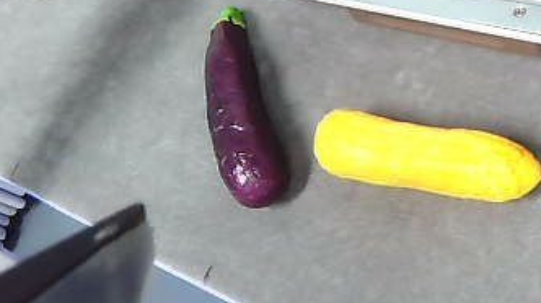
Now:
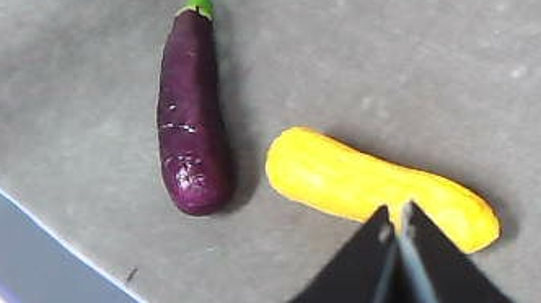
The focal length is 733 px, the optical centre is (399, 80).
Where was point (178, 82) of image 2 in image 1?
[222, 87]
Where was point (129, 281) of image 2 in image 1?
[206, 278]
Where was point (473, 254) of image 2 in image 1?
[520, 200]
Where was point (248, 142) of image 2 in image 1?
[296, 133]
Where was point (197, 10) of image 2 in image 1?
[230, 20]
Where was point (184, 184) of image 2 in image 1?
[242, 179]
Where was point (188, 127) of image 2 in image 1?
[237, 127]
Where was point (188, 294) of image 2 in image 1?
[261, 281]
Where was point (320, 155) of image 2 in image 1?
[362, 130]
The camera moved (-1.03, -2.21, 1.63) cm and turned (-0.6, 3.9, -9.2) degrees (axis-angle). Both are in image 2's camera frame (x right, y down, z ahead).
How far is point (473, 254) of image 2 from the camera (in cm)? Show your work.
In image 1: (520, 200)
Lens distortion: small
With the camera's turn undone = (520, 200) rotated by (0.6, -3.9, 9.2) degrees = (449, 205)
Parallax in y = 205 - 254 = -49 px
Pixels from centre = 205 - 80 = 125 px
Depth = (focal length * move down - pixels from centre * move ahead) / parallax = (733 * (-2.21) - 125 * 1.63) / (-49) = (-1619.93 - 203.75) / (-49) = -1823.68 / (-49) = 37.2 cm
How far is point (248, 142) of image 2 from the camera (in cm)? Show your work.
In image 1: (296, 133)
Lens distortion: small
With the camera's turn undone = (296, 133) rotated by (0.6, -3.9, 9.2) degrees = (238, 105)
Parallax in y = 105 - 142 = -37 px
Pixels from centre = 105 - 80 = 25 px
Depth = (focal length * move down - pixels from centre * move ahead) / parallax = (733 * (-2.21) - 25 * 1.63) / (-37) = (-1619.93 - 40.75) / (-37) = -1660.68 / (-37) = 44.9 cm
